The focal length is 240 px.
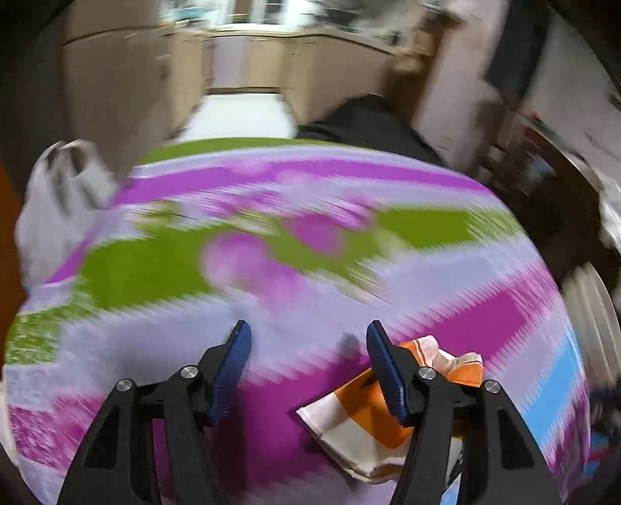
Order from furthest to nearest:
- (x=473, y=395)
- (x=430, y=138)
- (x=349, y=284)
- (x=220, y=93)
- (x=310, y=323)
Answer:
(x=220, y=93), (x=430, y=138), (x=349, y=284), (x=310, y=323), (x=473, y=395)

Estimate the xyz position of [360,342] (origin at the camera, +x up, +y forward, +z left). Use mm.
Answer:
(-49, 141, -32)

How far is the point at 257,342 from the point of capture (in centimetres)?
13.0

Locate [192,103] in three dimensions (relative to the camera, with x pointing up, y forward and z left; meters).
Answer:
(1.327, 1.469, 0.972)

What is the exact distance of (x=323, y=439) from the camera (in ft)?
0.31

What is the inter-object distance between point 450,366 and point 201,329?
15.2 cm

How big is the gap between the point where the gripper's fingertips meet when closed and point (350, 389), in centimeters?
4.2

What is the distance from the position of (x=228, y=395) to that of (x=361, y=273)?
0.411 feet

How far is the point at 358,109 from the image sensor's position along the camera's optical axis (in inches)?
39.93

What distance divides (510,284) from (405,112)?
129.3cm

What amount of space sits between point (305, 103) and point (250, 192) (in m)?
1.33

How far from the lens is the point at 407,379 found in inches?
2.92

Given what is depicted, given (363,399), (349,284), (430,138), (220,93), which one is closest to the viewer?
(363,399)

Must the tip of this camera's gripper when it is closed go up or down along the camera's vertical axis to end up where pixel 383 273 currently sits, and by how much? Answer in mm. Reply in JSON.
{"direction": "up", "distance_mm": 27}

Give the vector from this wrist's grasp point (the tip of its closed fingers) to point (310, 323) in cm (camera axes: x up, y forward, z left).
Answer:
(-0.2, 1.3, -0.1)

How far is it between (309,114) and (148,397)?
150.7cm

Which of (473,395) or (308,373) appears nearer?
(473,395)

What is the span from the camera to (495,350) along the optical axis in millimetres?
152

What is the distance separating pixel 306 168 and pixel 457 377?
23.8 centimetres

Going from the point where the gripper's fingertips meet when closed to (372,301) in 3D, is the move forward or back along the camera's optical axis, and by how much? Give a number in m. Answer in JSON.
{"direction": "forward", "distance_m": 0.030}

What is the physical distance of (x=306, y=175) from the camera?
9.39 inches

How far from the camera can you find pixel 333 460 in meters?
0.10

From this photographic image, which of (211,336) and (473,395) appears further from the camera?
(211,336)

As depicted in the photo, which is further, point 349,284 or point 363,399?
point 349,284

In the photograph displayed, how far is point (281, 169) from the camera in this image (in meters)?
0.24

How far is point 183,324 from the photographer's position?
4.93 inches

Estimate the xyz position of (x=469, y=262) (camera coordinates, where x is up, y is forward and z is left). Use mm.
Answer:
(1, 211, -169)
